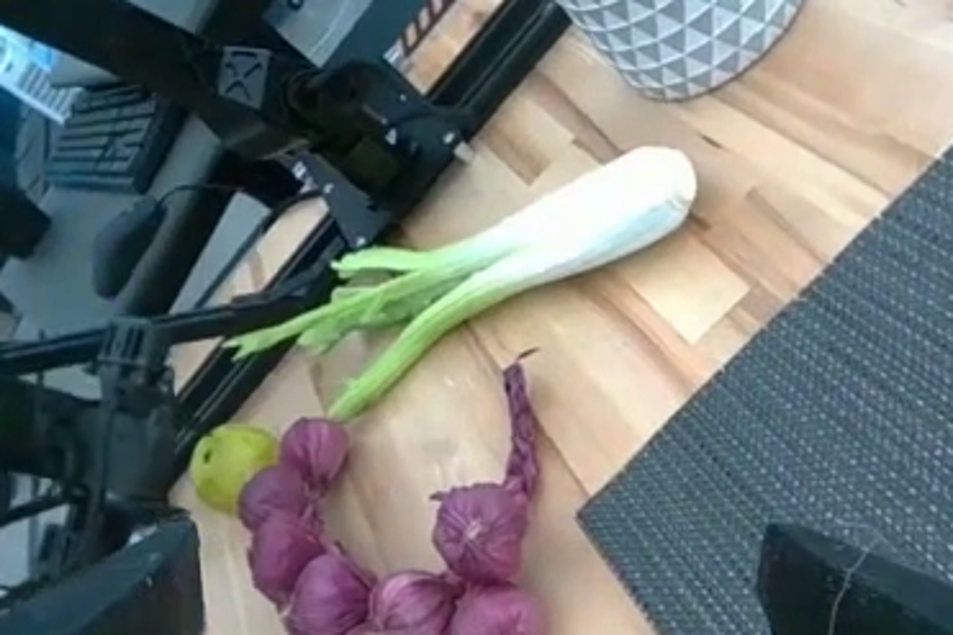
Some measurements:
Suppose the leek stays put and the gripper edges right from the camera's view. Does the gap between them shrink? yes
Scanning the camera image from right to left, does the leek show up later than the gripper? no
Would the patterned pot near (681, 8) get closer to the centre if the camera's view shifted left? no
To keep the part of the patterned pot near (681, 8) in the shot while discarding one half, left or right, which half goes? left
